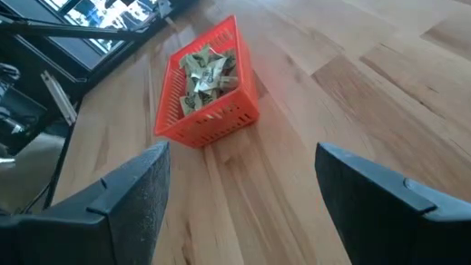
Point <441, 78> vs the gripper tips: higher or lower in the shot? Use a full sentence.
Point <441, 78> is higher in the shot.
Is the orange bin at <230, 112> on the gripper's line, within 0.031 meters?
no
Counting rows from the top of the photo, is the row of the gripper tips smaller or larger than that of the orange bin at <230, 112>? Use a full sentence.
The row number is larger for the gripper tips.
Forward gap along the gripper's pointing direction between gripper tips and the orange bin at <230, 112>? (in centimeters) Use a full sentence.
Counting only the direction the gripper points, the orange bin at <230, 112> is ahead of the jaw tips by 17.6 centimeters.
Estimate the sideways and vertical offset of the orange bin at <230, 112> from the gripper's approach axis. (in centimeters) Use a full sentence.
The alignment correction needed for the orange bin at <230, 112> in the gripper's own frame is 0.2 centimeters right and 5.6 centimeters down.
